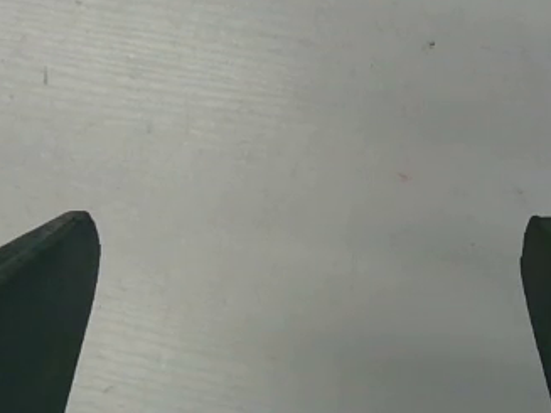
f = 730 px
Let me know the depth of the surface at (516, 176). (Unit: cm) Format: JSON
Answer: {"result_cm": 29}
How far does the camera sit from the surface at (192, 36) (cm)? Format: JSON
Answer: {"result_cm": 29}
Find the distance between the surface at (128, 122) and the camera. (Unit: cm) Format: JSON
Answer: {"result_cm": 29}
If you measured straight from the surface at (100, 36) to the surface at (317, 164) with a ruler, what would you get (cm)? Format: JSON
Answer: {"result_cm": 10}
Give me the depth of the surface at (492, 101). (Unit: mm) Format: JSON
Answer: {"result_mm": 284}
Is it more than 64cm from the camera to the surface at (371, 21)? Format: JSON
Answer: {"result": false}
